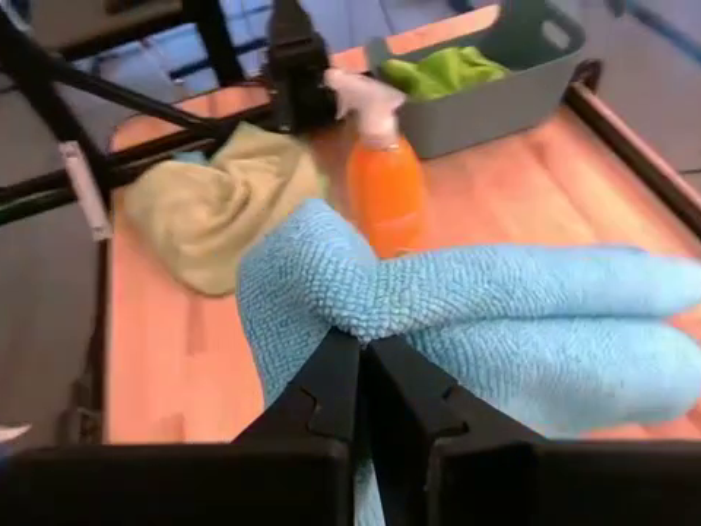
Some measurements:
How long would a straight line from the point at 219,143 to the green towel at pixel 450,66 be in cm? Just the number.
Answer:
38.3
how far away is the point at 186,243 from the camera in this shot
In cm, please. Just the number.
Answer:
62.7
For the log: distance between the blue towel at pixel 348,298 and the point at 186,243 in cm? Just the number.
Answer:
56.7
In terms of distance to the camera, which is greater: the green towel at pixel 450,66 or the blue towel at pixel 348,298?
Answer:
green towel
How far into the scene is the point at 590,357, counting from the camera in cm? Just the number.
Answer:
13.0
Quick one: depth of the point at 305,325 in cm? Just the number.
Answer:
11.2
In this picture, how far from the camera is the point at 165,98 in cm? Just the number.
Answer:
239.4
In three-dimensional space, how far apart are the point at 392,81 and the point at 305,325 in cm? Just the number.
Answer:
65.9
